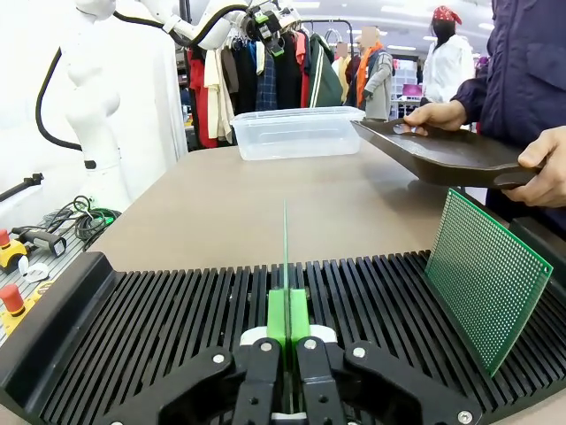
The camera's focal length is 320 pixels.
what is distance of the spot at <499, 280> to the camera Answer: ~16 cm
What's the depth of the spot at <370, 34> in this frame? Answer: ~285 cm
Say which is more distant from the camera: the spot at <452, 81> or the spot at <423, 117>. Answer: the spot at <452, 81>
